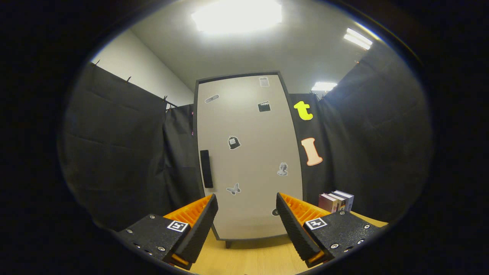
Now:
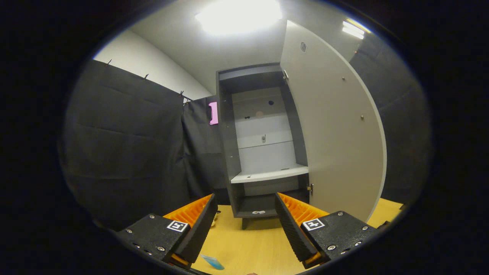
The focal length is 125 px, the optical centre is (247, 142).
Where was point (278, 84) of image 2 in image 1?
hidden
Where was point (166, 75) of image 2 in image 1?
[151, 81]
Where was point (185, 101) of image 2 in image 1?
[167, 107]
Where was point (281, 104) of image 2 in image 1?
hidden
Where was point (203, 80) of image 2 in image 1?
[190, 84]
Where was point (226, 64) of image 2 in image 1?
[210, 69]
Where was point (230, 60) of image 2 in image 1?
[214, 66]
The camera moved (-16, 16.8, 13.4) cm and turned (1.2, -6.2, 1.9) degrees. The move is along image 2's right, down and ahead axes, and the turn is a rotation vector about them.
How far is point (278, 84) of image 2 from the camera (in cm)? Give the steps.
Same point in image 1: hidden, so can't triangulate
Estimated depth ≈ 76.2 cm
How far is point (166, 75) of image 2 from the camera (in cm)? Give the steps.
Same point in image 1: (151, 81)
Lens distortion: too large to triangulate
Estimated depth ≈ 140.8 cm
